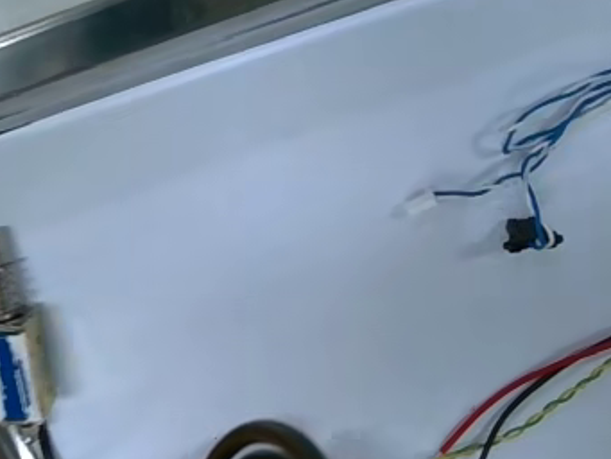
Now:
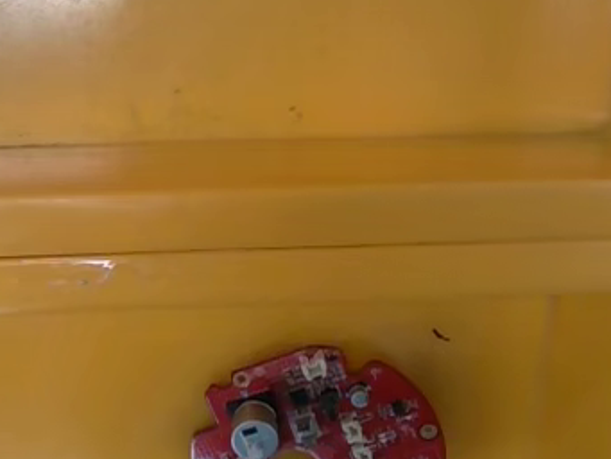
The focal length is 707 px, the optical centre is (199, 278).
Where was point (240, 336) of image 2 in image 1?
out of view
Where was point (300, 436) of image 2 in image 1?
out of view
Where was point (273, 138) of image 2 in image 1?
out of view
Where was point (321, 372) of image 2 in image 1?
out of view
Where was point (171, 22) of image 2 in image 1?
out of view
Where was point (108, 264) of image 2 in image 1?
out of view
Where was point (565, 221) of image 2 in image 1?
out of view
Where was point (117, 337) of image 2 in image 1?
out of view
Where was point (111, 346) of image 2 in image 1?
out of view
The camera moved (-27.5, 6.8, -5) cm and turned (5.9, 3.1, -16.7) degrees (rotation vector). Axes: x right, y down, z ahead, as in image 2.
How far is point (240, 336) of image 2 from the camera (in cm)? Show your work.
In image 1: out of view, so can't triangulate
Depth by eye ≈ 25.0 cm
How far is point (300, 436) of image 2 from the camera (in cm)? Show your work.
In image 1: out of view, so can't triangulate
Depth by eye ≈ 25.5 cm
